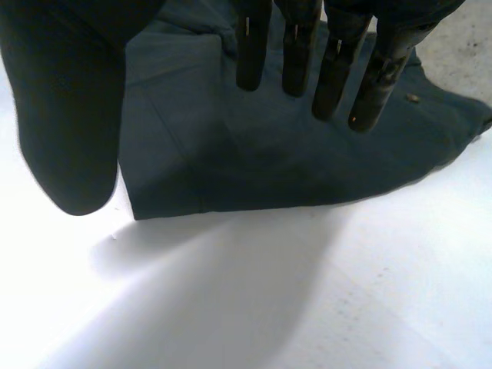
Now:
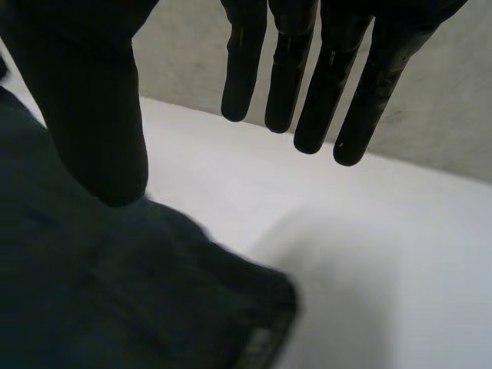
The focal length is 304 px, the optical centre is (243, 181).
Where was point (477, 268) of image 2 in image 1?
out of view
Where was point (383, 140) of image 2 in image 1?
[450, 71]
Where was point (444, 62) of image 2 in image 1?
out of view
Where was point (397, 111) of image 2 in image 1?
[476, 44]
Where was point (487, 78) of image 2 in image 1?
out of view
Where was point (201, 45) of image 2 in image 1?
out of view
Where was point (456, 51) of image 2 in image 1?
out of view
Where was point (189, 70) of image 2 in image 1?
out of view
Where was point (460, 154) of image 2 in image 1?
out of view
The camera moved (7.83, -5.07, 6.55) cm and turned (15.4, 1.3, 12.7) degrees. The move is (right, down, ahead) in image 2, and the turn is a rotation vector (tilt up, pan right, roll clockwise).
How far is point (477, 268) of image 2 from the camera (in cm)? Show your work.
Same point in image 1: out of view, so can't triangulate
Depth ≈ 32.6 cm
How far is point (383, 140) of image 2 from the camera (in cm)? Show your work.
Same point in image 1: (450, 71)
Lens distortion: small
Without the rotation = (450, 71) rotated by (-15.4, -1.3, -12.7) degrees = (408, 120)
Parallax in x = 408 - 383 = 25 px
Pixels from centre = 408 - 243 = 165 px
Depth = (focal length × move right - pixels from centre × move ahead) / parallax = (304 × 7.83 - 165 × 6.55) / 25 = (2380.32 - 1080.75) / 25 = 1299.57 / 25 = 52.0 cm
